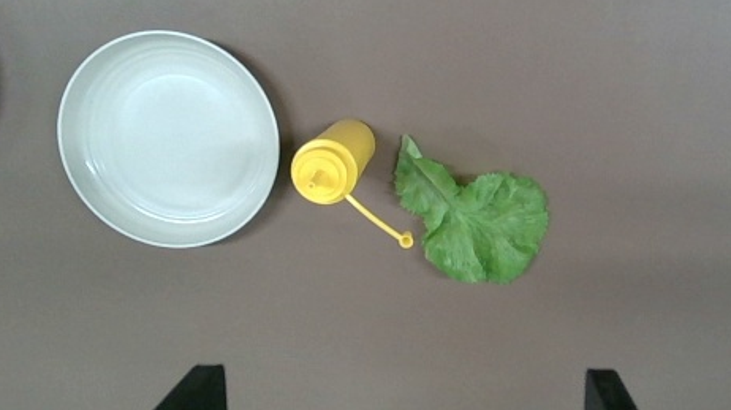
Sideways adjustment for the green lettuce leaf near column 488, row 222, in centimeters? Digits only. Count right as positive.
+4.9
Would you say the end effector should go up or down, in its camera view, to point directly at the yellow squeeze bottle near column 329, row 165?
up
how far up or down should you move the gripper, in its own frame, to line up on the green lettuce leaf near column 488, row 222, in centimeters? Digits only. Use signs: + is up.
-4.5
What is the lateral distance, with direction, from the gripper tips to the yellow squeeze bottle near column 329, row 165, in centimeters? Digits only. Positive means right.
-7.1
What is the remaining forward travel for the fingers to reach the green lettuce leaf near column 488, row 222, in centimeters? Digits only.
40.7
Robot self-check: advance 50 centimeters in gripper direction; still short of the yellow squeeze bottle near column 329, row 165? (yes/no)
no
